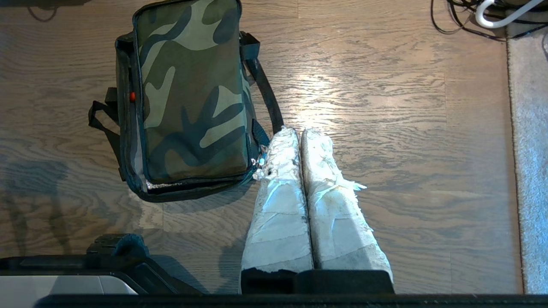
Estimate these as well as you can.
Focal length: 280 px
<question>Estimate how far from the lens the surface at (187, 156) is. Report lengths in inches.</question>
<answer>Approx. 16.8 inches</answer>
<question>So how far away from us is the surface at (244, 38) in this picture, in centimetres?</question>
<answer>Approx. 49.8 centimetres</answer>
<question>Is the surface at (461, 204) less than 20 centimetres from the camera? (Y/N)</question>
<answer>N</answer>
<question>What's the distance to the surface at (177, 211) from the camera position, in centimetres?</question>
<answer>Approx. 57.5 centimetres</answer>
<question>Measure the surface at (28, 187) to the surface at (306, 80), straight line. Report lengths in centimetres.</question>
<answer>Approx. 63.7 centimetres</answer>
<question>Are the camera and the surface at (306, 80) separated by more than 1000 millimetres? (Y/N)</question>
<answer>N</answer>
